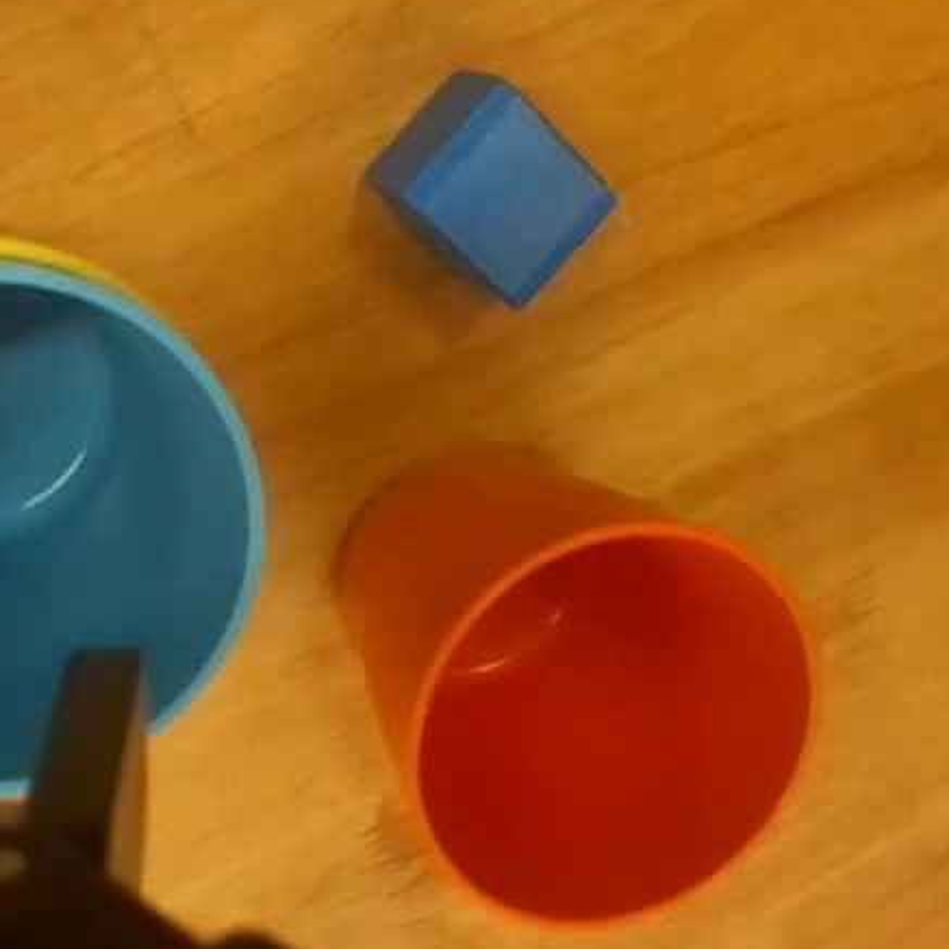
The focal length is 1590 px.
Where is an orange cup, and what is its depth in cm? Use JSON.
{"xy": [583, 643], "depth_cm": 35.0}
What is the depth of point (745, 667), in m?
0.297
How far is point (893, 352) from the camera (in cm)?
35.8
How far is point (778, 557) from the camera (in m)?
0.369
